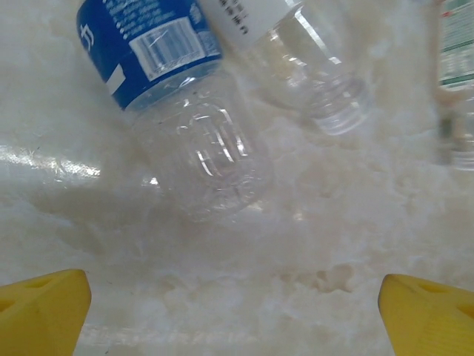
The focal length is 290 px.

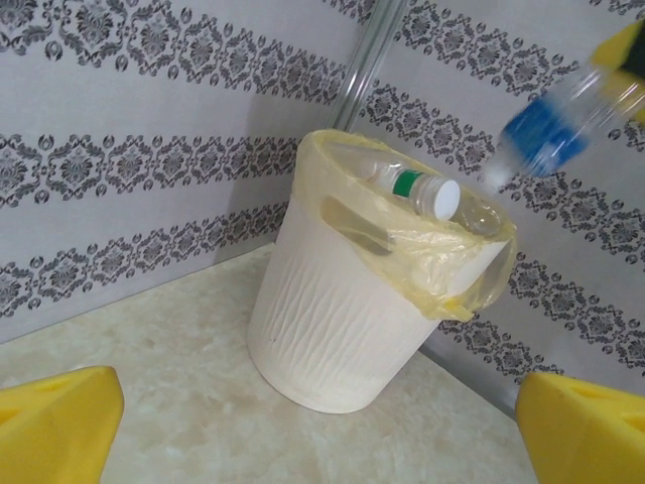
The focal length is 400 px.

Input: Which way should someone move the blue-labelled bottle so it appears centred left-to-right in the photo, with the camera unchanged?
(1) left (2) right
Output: 1
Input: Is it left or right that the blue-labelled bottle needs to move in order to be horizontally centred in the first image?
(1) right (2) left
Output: 1
